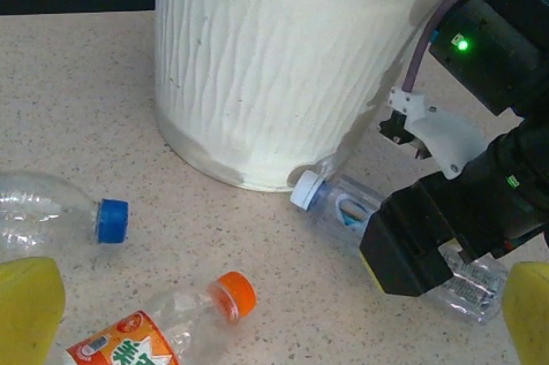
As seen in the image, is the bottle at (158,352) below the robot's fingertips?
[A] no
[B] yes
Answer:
[B]
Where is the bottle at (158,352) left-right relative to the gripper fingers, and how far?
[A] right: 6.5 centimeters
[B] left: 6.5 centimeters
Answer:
[B]
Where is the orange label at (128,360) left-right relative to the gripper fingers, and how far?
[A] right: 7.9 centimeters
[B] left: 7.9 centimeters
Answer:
[B]
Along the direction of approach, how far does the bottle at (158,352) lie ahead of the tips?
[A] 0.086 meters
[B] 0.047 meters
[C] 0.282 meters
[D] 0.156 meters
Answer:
[A]
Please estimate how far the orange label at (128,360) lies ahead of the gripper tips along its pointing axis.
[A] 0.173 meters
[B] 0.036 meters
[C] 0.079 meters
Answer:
[C]
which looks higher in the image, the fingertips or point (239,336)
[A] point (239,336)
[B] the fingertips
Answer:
[B]
